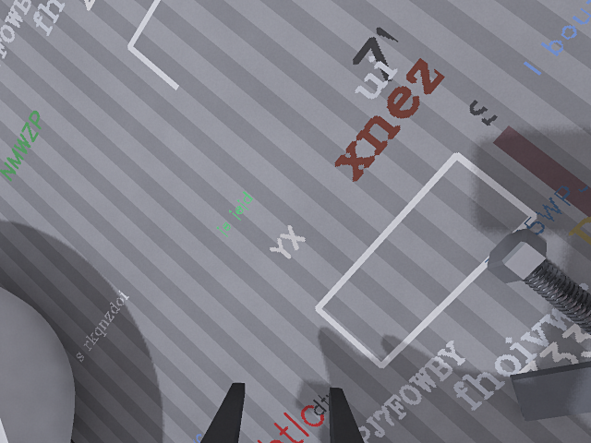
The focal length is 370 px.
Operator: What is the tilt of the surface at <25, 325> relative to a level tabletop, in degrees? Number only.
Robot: 55
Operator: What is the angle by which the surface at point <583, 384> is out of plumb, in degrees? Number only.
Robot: 90
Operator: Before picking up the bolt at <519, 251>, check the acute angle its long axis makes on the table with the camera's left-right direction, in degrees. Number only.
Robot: 39
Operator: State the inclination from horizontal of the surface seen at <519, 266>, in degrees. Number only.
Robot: 0
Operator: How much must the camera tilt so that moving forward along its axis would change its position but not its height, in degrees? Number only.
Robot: 75
